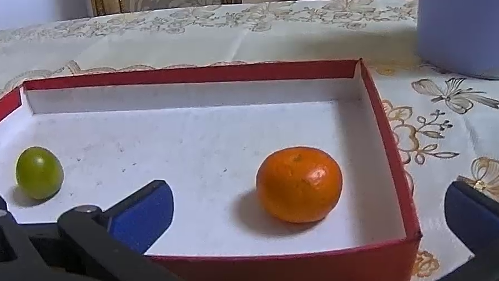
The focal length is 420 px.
Coming at the orange mandarin at (300, 185) from the same side as the green fruit at (39, 174): is that the left or right in the camera image?
A) right B) left
Answer:
B
If I nudge the green fruit at (39, 174) closer to the orange mandarin at (300, 185), which way does it travel in the photo, right or left?
A) left B) right
Answer:
B
